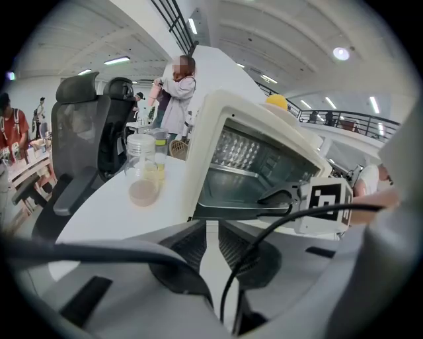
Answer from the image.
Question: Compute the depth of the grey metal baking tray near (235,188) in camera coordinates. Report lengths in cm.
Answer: Close to 31.3 cm.

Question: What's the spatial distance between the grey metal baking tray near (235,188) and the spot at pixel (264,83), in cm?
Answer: ~577.9 cm

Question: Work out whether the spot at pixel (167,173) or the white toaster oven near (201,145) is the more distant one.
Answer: the spot at pixel (167,173)

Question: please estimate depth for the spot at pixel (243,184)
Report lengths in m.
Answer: Depth: 0.357 m.

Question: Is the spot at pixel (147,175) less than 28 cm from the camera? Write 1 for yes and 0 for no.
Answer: 1

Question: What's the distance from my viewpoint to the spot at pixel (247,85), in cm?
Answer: Approximately 264.0 cm.

